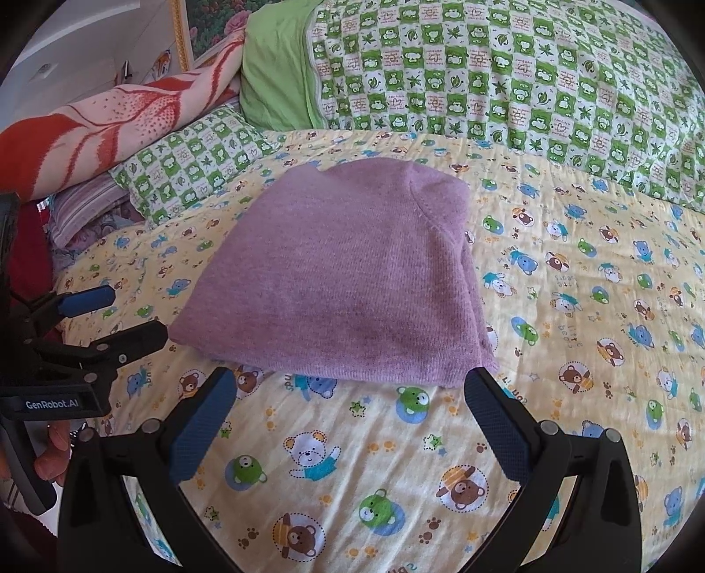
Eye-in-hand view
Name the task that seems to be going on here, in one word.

Folding

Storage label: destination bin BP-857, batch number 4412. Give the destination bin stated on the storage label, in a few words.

Bin BP-857

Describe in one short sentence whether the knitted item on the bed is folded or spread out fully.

The knitted item is folded.

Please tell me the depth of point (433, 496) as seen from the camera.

116 mm.

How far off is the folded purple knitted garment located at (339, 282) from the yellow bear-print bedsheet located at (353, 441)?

101 mm.

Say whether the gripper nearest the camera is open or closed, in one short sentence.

The gripper is open.

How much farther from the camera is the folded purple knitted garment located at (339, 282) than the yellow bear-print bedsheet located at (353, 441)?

32 mm.

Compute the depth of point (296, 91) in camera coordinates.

475 mm.

